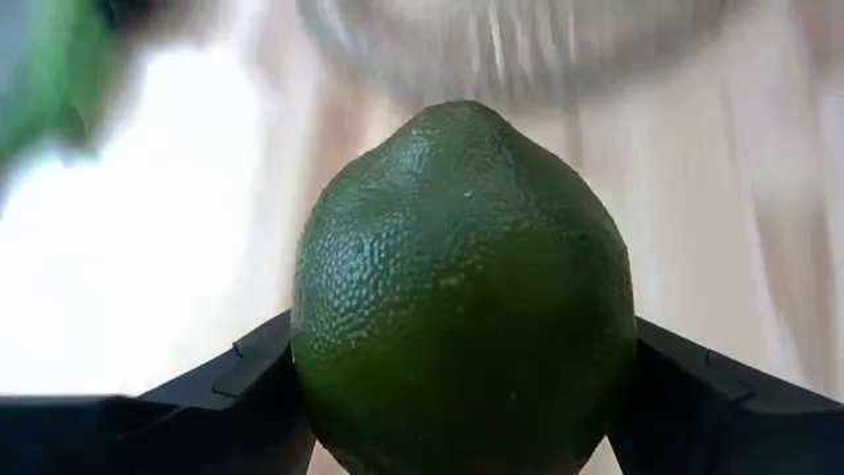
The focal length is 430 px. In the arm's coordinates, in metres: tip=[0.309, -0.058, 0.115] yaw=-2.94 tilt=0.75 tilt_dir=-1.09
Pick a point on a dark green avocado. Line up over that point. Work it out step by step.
Dark green avocado: pixel (464, 290)
Where the gripper would land: (464, 315)
Error right in the image ~ 0.009 m
Error up in the image ~ -0.006 m, after correcting for the viewing angle (in raw pixels, the point is above the landing spot)
Image right, in the arm's axes = (cos(yaw), sin(yaw)) = (cos(-2.94), sin(-2.94)) = (-0.980, -0.200)
Image up, in the arm's axes = (-sin(yaw), cos(yaw)) = (0.200, -0.980)
Move = error right * image right + error up * image up = 0.009 * (-0.980, -0.200) + (-0.006) * (0.200, -0.980) = (-0.010, 0.004) m
New position = tip + move = (0.309, -0.058) + (-0.010, 0.004) = (0.299, -0.054) m
Length of the move = sqrt((-0.010)**2 + 0.004**2) = 0.011 m
Already lined up (within 0.02 m)? 0.011 < 0.02, so yes
